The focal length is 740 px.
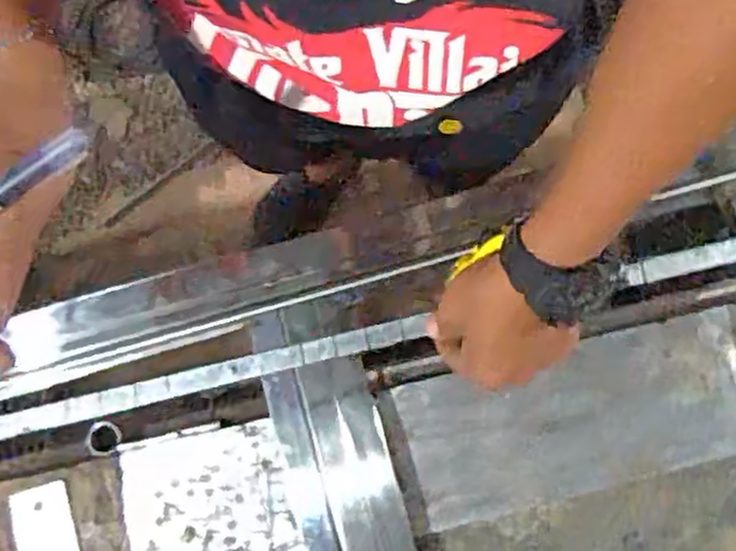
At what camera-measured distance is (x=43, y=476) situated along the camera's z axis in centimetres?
59.2

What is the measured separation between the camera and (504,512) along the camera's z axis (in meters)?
0.579

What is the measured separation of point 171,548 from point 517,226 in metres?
0.362

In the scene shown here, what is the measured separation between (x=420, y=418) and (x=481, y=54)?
0.309 meters

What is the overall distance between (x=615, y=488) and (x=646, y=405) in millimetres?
68

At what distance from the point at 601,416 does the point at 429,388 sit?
0.136 m

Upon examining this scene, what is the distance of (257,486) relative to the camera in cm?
58.8

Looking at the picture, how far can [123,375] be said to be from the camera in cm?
56.4

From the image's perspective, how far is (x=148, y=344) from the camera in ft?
1.847

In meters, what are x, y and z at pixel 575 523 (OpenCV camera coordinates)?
(0.159, 0.187, 0.578)

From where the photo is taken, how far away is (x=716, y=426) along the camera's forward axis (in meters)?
0.574

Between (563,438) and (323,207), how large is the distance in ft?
0.845

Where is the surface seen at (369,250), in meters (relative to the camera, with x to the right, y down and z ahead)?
(0.002, -0.020, 0.547)

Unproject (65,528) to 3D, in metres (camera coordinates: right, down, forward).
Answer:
(-0.227, 0.189, 0.592)

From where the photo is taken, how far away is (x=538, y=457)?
22.86 inches

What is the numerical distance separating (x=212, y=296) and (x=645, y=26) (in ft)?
1.153

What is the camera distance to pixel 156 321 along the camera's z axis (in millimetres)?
553

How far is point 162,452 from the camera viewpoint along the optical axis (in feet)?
1.934
